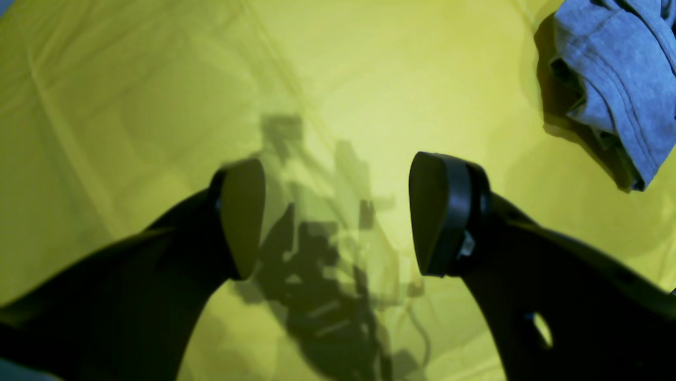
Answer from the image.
1. In this picture, how far from the camera is the surface at (130, 111)? No need to be exact.
Roughly 314 mm from the viewpoint.
2. In terms of depth, which comes first from the camera: the surface at (167, 37) or the surface at (661, 121)?
The surface at (661, 121) is nearer the lens.
3. The surface at (167, 37) from the surface at (661, 121), distance? No need to be exact.
477 mm or so.
4. What's the camera depth reading for the surface at (441, 236)? No need to be exact.
I'd estimate 80 mm.
